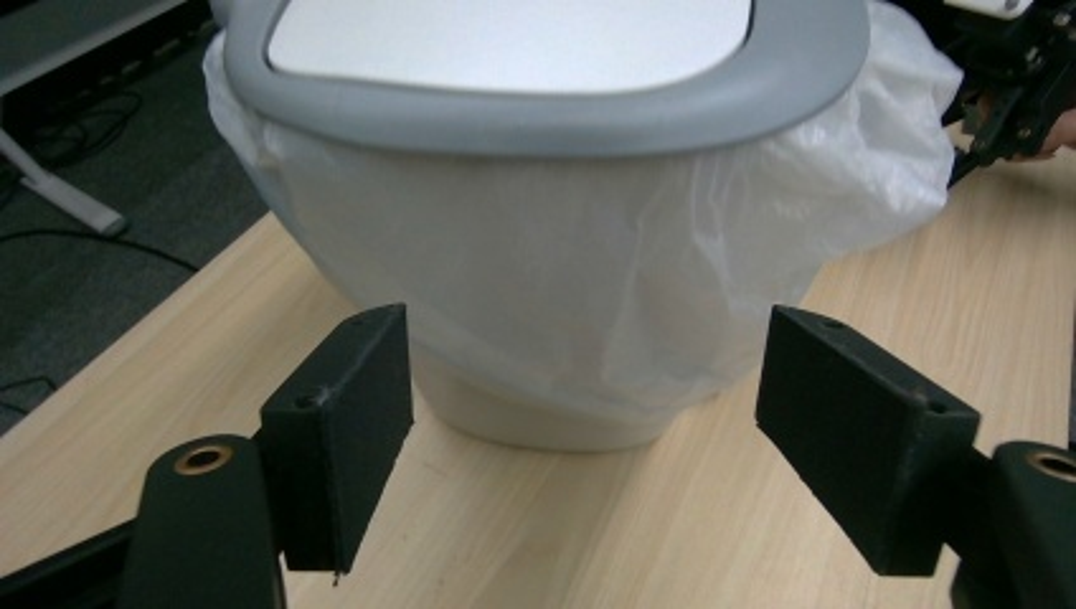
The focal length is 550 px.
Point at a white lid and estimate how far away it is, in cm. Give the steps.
Pixel: (559, 46)
Edges: (270, 48), (739, 48)
Size in the image = 739 - 270 = 469 px
Physical size ≈ 13.6 cm
Distance from the camera = focal length × physical size / size in the image = 550 × 13.6 / 469 = 15.9 cm
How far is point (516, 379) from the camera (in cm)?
22.9
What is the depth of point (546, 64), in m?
0.148
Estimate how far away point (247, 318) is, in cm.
42.2
